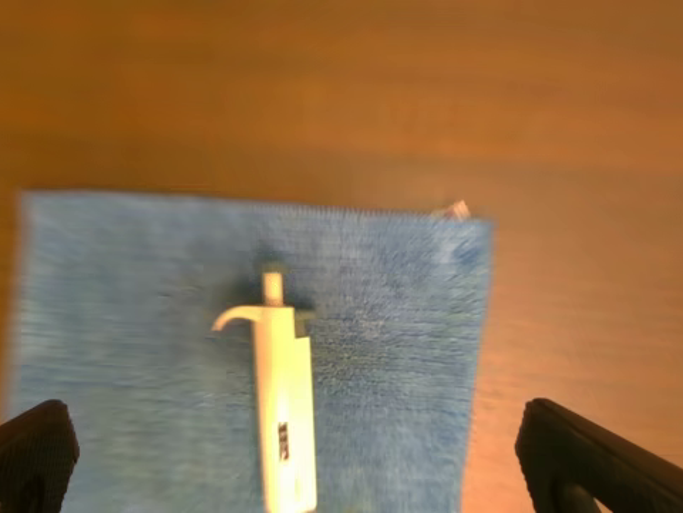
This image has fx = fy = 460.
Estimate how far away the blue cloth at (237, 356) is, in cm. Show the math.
Actual span: about 28.9 cm
Endpoints: (6, 349), (475, 364)
Apparent span = sqrt((475 - 6)^2 + (364 - 349)^2) = 469 px
Distance from the camera = focal length * actual span / apparent span = 460 * 28.9 / 469 = 28.3 cm
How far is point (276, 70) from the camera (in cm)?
28.4
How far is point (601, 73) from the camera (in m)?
0.271
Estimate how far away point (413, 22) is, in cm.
27.9
